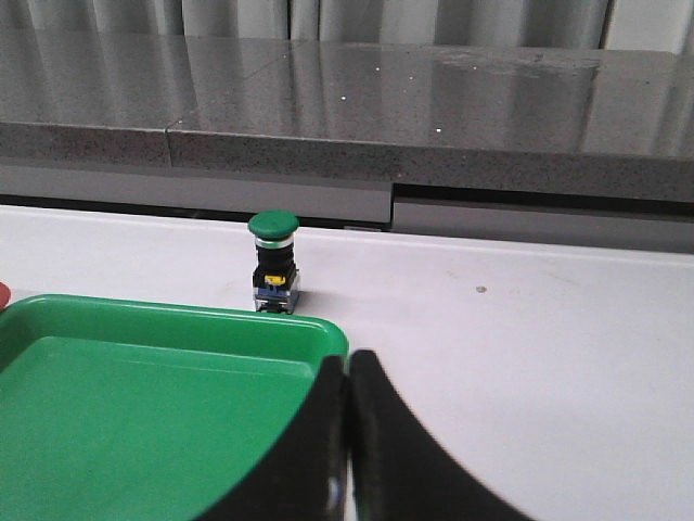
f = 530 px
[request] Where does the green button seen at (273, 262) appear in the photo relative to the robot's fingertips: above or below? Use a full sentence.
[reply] In the photo, the green button seen at (273, 262) is above the robot's fingertips.
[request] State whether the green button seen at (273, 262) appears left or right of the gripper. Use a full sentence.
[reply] Relative to the end effector, the green button seen at (273, 262) falls on the left.
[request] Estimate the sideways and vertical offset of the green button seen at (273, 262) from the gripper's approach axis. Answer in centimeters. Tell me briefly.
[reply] The gripper should go 5.8 cm left and 8.1 cm down.
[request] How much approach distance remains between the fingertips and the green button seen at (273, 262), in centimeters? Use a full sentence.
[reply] The approach-axis offset between the TCP and the green button seen at (273, 262) is 27.7 cm.
